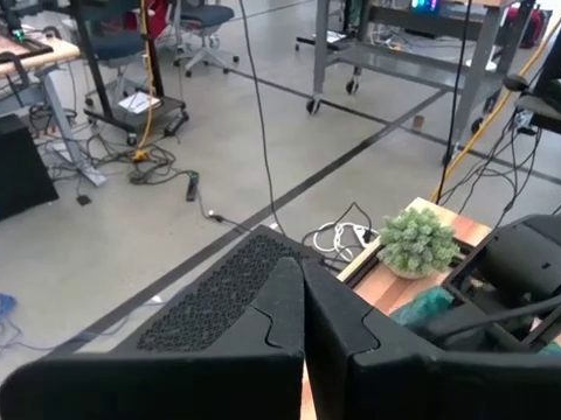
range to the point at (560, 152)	2.77 metres
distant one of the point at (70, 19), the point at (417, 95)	the point at (417, 95)
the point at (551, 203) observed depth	2.31 metres
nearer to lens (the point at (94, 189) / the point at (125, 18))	the point at (94, 189)
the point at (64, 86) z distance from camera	3.21 metres
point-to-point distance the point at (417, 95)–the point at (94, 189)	2.91 metres
